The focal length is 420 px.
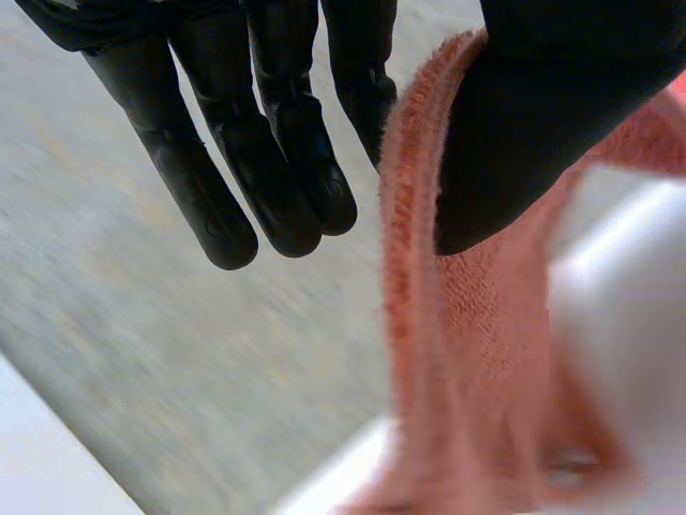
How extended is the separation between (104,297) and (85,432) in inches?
7.40

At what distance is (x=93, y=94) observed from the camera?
0.54 meters

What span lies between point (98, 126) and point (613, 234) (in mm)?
741

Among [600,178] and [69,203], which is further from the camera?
[600,178]

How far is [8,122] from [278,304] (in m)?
0.41

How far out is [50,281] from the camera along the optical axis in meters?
0.55

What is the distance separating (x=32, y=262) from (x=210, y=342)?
0.25m

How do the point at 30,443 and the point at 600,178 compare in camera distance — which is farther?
the point at 600,178

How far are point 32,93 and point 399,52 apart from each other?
49.0 centimetres

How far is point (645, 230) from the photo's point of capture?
0.58 m

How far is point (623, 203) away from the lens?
2.241 ft

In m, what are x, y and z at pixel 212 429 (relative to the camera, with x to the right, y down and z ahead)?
(-0.186, 0.240, 0.595)

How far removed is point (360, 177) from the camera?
611 millimetres

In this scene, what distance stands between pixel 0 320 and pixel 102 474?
0.805ft

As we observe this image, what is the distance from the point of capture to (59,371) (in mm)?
557

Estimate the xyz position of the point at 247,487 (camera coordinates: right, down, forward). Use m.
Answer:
(-0.141, 0.329, 0.607)

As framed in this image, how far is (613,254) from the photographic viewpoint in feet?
1.89

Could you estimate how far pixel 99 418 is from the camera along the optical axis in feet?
1.87

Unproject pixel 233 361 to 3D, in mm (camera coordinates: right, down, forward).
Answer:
(-157, 141, 594)

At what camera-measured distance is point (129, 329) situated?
1.861 ft
